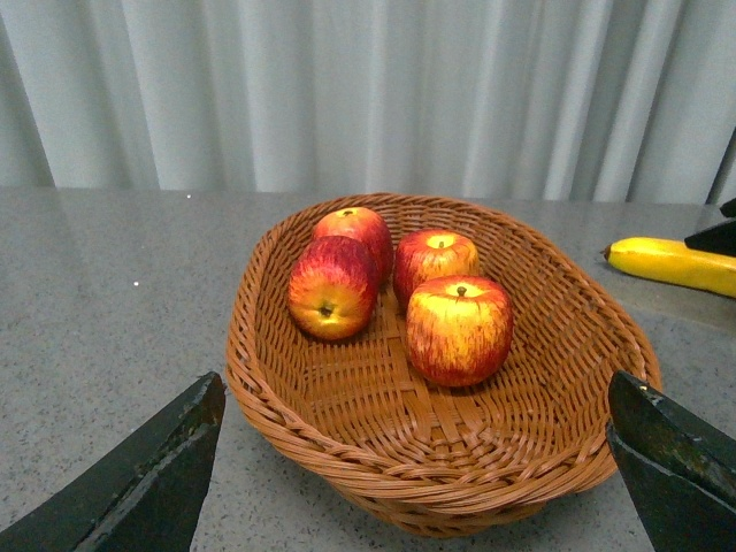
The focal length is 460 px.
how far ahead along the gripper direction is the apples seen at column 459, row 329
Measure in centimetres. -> That'd be 13.5 cm.
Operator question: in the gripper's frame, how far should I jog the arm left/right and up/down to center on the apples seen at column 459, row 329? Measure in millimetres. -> You'd move 43 mm right and 84 mm down.
